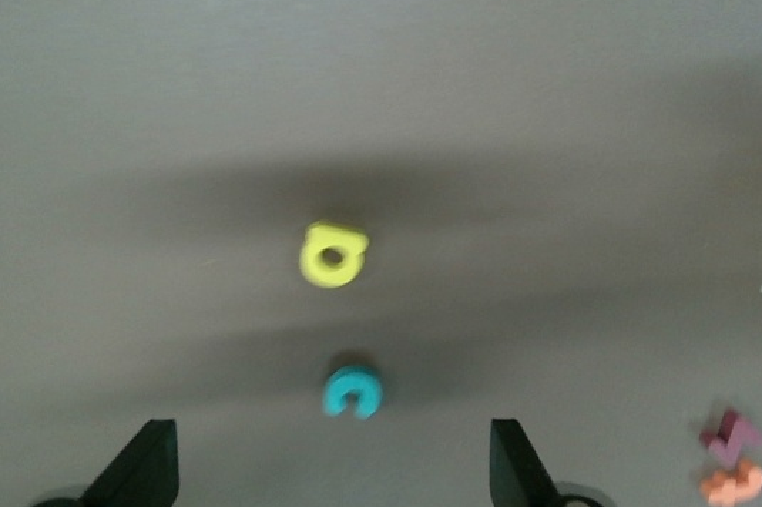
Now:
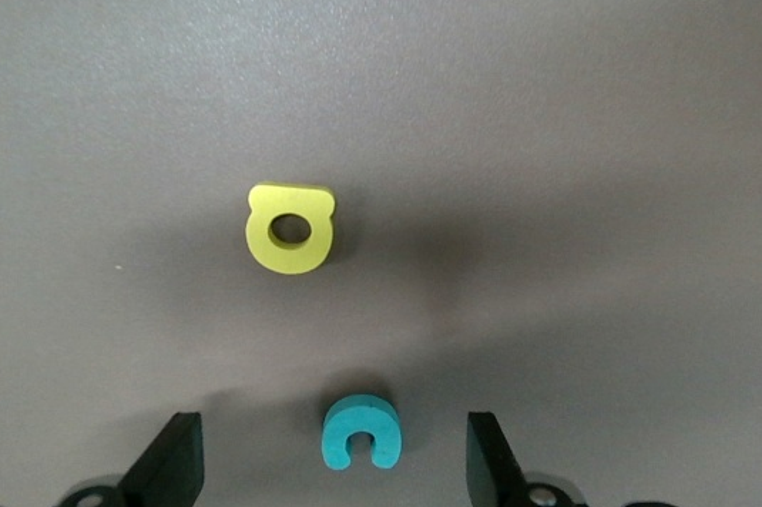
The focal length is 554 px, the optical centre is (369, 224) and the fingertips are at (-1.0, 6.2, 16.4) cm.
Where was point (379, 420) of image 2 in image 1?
[365, 385]
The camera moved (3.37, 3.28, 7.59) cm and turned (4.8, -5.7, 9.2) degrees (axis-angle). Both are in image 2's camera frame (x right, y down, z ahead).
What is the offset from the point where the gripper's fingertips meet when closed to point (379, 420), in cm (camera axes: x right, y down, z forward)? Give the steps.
Same point in image 1: (365, 385)
Lens distortion: small
With the camera's turn undone = (365, 385) rotated by (-4.8, 5.7, -9.2) degrees = (451, 432)
Parallax in x = 451 − 379 = 72 px
Pixels from centre = 451 − 369 = 82 px
Depth = (focal length × move right − pixels from centre × move ahead) ÷ parallax = (554 × 3.37 − 82 × 7.59) ÷ 72 = (1866.98 − 622.38) ÷ 72 = 1244.6 ÷ 72 = 17.3 cm
Right of the camera = (x − centre x) × depth ÷ focal length = (379 − 369) × 17.3 ÷ 554 = 0.3 cm
Down from the camera = (y − centre y) × depth ÷ focal length = (420 − 224) × 17.3 ÷ 554 = 6.1 cm
Offset = (right, down, depth) − fingertips = (0.3, 6.1, 17.3) − (-1.0, 6.2, 16.4) = (1.3, -0.1, 0.9) cm
Between the fingers? maybe
